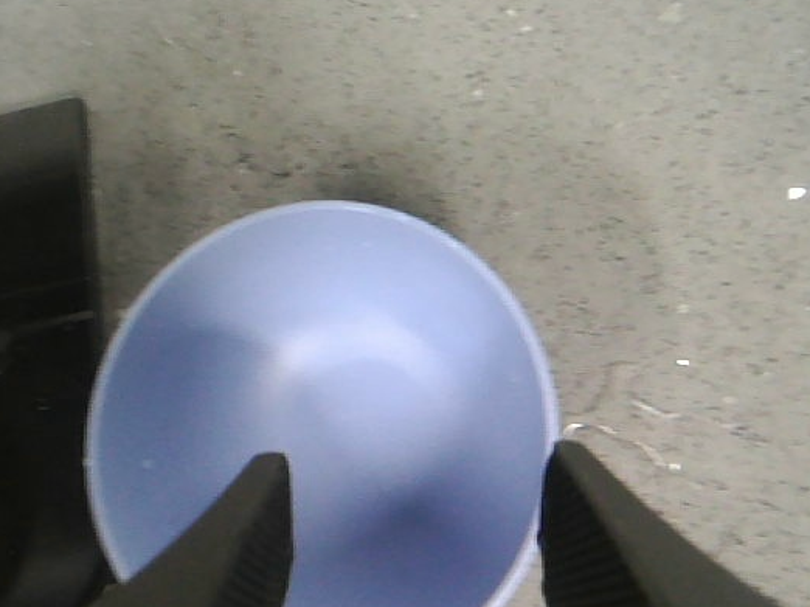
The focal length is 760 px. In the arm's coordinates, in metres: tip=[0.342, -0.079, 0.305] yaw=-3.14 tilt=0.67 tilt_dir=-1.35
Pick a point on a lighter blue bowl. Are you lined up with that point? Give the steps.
Lighter blue bowl: at (320, 433)
Spot straight below the gripper: (498, 511)
Gap right in the picture: about -0.071 m
Gap up in the picture: about 0.032 m
Picture right, in the arm's axes = (cos(yaw), sin(yaw)) = (cos(-3.14), sin(-3.14)) = (-1.000, -0.002)
Picture up, in the arm's axes = (-sin(yaw), cos(yaw)) = (0.002, -1.000)
Move = gap right * picture right + gap up * picture up = -0.071 * (-1.000, -0.002) + 0.032 * (0.002, -1.000) = (0.071, -0.032) m
Goal = tip + move = (0.342, -0.079) + (0.071, -0.032) = (0.413, -0.111) m
Distance to move = sqrt(0.071^2 + (-0.032)^2) = 0.078 m
Lined up (within 0.02 m)? 0.078 >= 0.02, so no
